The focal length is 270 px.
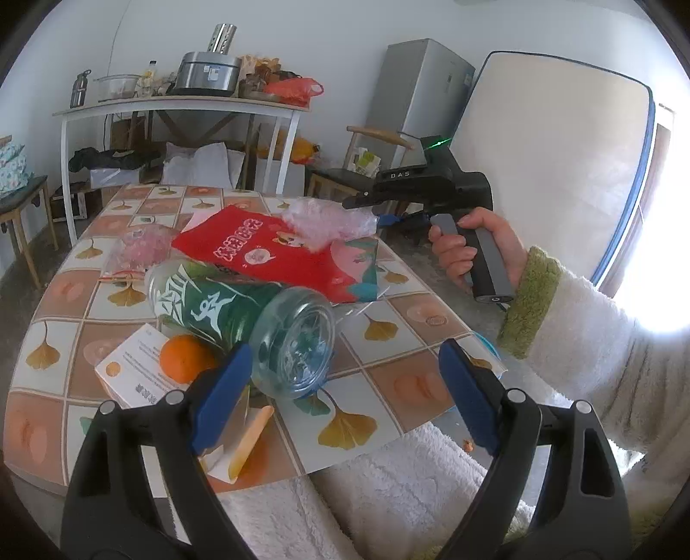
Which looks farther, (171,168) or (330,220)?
(171,168)

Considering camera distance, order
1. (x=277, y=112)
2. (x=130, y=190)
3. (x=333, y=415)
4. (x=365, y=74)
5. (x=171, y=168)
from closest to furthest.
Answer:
(x=333, y=415) → (x=130, y=190) → (x=277, y=112) → (x=171, y=168) → (x=365, y=74)

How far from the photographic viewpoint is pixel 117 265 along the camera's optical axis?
0.858ft

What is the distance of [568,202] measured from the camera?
106.3 centimetres

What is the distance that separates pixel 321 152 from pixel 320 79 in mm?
725

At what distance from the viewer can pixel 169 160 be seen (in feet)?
3.483

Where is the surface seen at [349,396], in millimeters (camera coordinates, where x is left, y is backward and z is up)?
(-3, -223, -110)

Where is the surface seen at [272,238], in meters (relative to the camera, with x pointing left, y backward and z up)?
(0.083, -0.291, 0.041)

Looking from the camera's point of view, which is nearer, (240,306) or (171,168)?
(240,306)

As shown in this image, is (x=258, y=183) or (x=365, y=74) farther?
(x=365, y=74)

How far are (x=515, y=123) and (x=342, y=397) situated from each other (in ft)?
6.460

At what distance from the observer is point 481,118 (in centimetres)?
157.2

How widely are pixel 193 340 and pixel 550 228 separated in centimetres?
166.4

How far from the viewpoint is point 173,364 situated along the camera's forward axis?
14.6cm

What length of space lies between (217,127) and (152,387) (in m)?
1.930

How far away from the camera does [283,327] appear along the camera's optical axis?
133 mm

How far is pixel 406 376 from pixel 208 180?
154.0 centimetres

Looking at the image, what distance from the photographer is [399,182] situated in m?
0.273

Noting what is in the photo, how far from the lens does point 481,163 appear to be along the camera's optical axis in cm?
160.5

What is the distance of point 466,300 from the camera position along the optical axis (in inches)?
56.30

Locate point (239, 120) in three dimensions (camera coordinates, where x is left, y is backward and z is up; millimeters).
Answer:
(860, -1769, 1254)

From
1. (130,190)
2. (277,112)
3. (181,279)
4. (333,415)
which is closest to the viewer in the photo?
(181,279)

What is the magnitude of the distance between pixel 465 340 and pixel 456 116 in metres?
2.231
